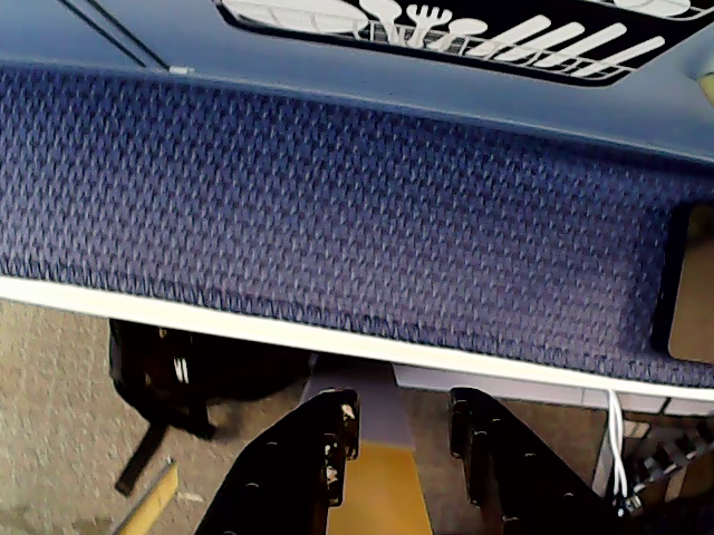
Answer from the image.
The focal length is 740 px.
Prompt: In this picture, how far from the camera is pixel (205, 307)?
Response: 32.7 cm.

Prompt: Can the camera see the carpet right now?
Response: Yes.

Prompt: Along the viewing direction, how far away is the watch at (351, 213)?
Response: Watch not found.

